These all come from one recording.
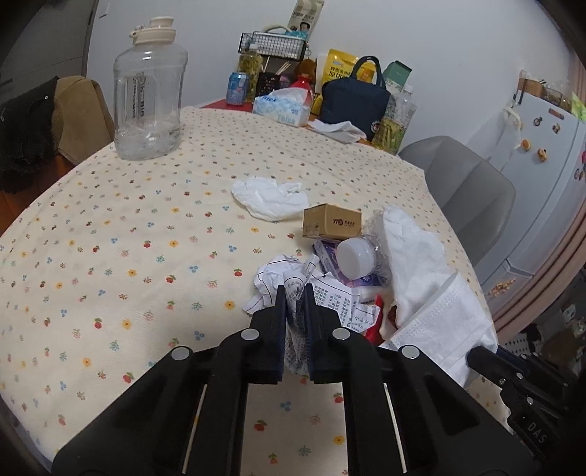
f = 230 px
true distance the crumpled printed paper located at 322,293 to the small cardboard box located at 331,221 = 6.5 cm.
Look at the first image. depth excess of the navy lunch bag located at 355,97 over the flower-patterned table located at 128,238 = 41.2 cm.
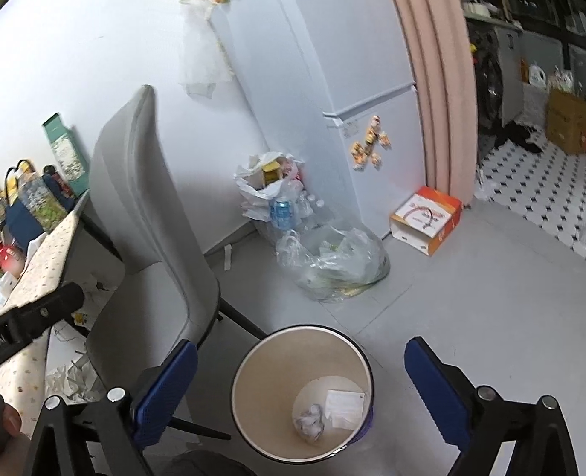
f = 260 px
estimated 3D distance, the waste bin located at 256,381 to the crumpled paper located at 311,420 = 18.4 cm.
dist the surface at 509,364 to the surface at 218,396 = 100.4 cm.
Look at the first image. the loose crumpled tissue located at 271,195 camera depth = 24.1 cm.
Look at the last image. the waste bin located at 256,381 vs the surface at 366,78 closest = The waste bin located at 256,381.
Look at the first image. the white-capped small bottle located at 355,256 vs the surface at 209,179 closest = The white-capped small bottle located at 355,256.
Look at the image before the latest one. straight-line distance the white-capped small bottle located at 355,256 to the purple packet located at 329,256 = 3.7 cm.
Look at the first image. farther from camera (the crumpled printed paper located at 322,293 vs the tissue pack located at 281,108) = The tissue pack.
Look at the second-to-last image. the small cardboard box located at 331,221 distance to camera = 18.1 cm.
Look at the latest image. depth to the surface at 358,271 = 81.0 cm.
